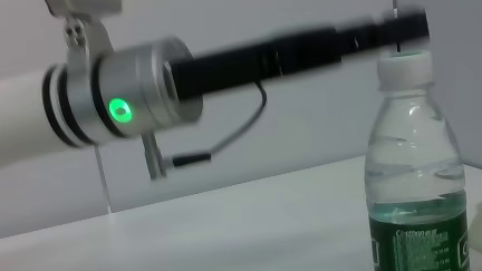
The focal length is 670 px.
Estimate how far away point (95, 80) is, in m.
0.41
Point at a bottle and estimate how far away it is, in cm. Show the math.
Location: (414, 166)
Edges: (367, 201), (464, 196)
Apparent size = sqrt((464 - 367)**2 + (201 - 196)**2) = 97 px
Physical size ~ 5.7 cm
Depth = focal length * physical size / apparent size = 670 * 5.7 / 97 = 39.4 cm
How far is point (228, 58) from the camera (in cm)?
39.1
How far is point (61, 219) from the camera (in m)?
0.80
